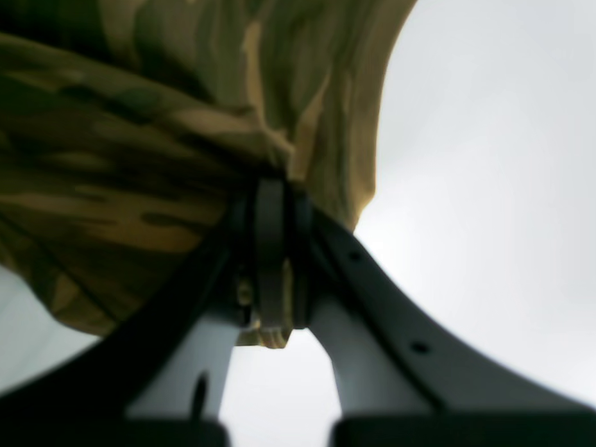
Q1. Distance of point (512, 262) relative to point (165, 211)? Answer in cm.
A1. around 23.7 centimetres

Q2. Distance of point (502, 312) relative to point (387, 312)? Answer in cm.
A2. around 24.0 centimetres

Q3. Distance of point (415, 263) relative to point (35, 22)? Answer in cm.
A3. around 22.1 centimetres

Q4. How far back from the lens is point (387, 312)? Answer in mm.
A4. around 67 millimetres

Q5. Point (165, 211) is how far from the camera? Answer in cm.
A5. around 12.9 centimetres

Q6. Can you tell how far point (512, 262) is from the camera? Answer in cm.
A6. around 25.4 centimetres

